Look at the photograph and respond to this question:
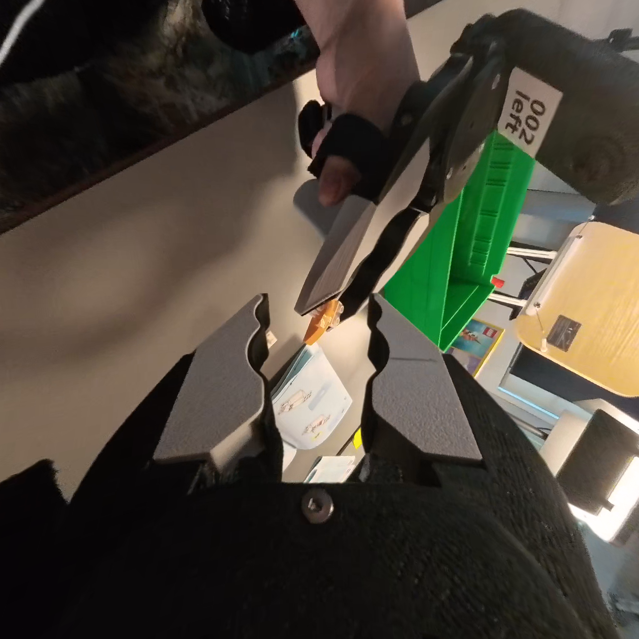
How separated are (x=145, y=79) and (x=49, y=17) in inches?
5.57

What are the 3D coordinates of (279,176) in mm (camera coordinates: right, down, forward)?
(-33, -119, 222)

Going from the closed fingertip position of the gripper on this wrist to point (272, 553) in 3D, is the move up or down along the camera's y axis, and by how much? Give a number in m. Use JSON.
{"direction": "down", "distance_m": 0.052}

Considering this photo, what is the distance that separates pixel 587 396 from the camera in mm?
1805

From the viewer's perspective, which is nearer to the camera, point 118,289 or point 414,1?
point 118,289

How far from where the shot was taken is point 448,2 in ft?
0.890

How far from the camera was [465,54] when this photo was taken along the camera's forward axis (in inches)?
4.75

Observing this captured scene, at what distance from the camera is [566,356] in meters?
0.521

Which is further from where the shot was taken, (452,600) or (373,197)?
(373,197)

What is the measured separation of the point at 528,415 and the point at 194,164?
593.6 centimetres

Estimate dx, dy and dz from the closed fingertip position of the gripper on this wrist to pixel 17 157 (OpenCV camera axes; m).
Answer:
(-0.250, -0.121, 0.069)

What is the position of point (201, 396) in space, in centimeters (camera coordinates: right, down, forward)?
(-3.4, 2.2, 7.7)

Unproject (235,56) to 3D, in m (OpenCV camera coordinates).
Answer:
(-0.101, -0.318, 0.324)

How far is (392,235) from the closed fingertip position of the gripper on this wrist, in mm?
63

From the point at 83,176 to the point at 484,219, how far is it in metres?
0.530

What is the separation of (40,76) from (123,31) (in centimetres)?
8.2

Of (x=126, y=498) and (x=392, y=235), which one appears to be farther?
(x=392, y=235)

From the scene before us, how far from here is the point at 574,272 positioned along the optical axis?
1.856ft

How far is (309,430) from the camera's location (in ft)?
1.258

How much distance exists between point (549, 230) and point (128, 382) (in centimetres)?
317.1

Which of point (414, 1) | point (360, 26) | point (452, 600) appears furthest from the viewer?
point (414, 1)

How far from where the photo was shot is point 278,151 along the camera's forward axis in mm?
213

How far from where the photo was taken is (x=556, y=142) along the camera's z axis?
0.136m

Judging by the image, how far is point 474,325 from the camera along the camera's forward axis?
561mm

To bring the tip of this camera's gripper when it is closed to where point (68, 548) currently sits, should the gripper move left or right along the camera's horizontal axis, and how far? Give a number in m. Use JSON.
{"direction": "left", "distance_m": 0.045}

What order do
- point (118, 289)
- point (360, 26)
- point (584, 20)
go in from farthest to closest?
1. point (584, 20)
2. point (118, 289)
3. point (360, 26)

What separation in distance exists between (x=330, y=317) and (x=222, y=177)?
0.428 feet
